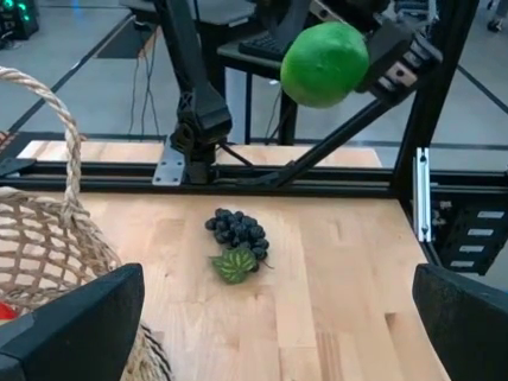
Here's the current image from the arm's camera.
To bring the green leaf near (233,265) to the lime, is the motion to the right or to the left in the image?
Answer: right
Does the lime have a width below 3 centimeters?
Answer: nope
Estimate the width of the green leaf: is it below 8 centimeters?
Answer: yep
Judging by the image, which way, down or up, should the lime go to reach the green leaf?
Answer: down
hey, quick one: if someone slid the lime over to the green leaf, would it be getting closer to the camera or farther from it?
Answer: farther
